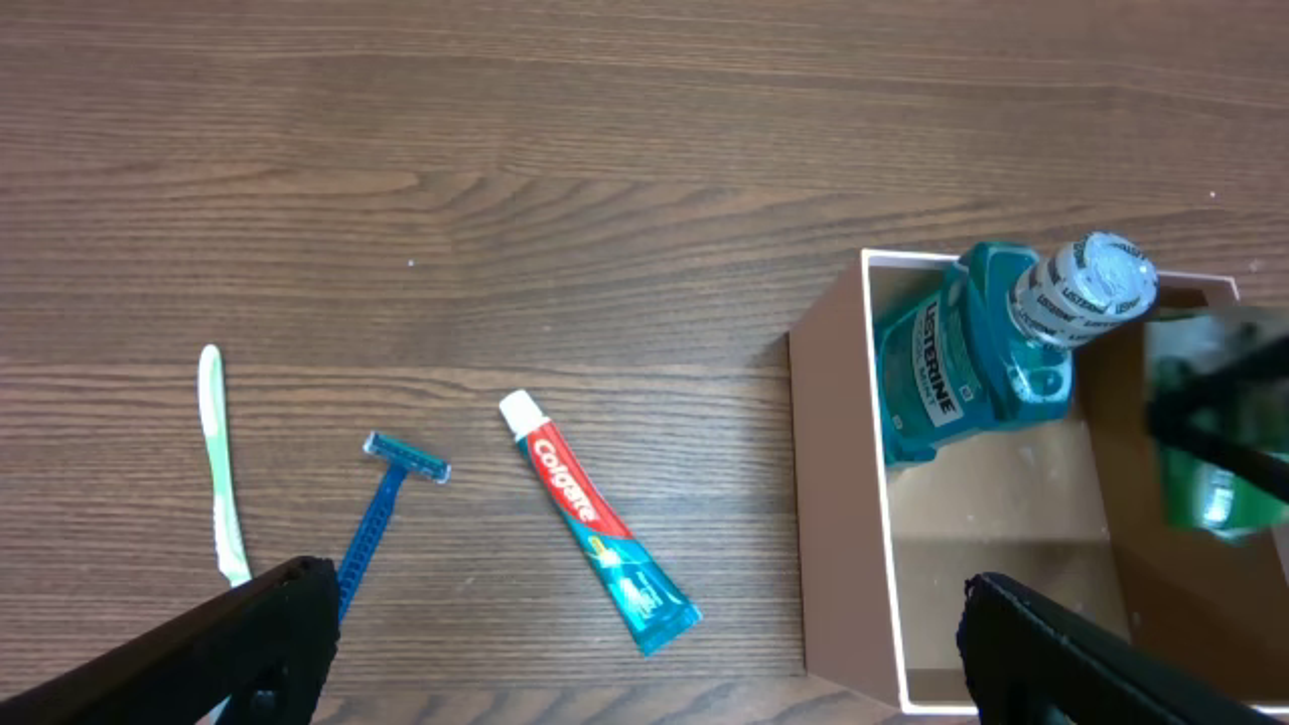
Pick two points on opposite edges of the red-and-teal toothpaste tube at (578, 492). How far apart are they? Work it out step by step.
Real size ≈ 14.5 cm
Opposite edges: (512, 393), (675, 638)
Size in the image = √((675 - 512)² + (638 - 393)²) = 294 px
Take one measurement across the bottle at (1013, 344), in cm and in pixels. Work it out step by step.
Real size ≈ 7.3 cm
Opposite edges: (981, 242), (1038, 421)
Size in the image = √((1038 - 981)² + (421 - 242)²) = 188 px
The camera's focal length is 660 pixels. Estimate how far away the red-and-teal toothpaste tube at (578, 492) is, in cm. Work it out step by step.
Depth = focal length · real size / size in the image = 660 · 14.5 / 294 = 32.6 cm
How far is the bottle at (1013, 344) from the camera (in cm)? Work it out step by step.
Depth = focal length · real size / size in the image = 660 · 7.3 / 188 = 25.6 cm
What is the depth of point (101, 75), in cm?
38.3
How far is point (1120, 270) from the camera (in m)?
0.210
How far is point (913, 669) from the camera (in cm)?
33.2
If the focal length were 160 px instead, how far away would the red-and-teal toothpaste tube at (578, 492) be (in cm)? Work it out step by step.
Depth = focal length · real size / size in the image = 160 · 14.5 / 294 = 7.9 cm
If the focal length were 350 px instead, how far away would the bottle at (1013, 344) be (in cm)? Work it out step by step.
Depth = focal length · real size / size in the image = 350 · 7.3 / 188 = 13.6 cm
